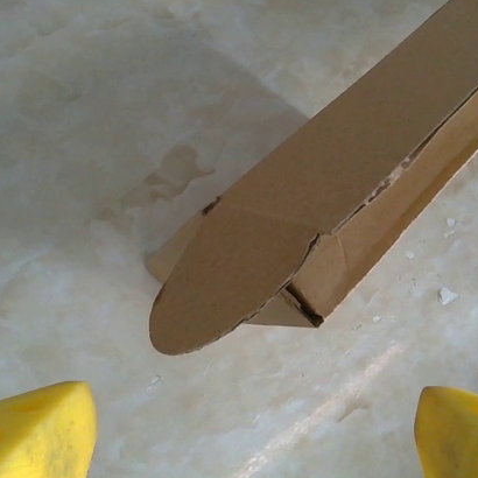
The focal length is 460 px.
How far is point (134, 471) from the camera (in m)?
0.257
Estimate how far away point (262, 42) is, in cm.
32.7
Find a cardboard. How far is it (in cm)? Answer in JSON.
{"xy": [274, 254], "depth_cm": 10.9}
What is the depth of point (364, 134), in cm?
12.8
